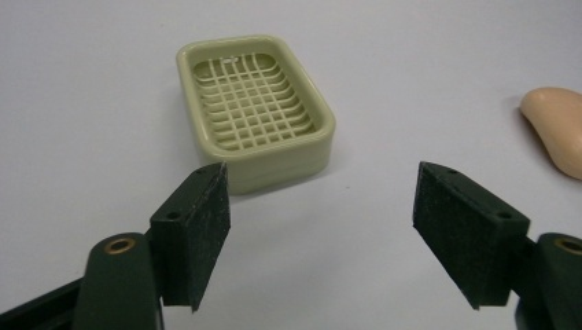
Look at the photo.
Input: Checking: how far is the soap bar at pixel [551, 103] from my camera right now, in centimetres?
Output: 23.3 centimetres.
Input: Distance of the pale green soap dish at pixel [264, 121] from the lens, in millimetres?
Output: 208 millimetres.
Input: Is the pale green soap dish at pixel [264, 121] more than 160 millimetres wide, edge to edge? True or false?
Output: False.
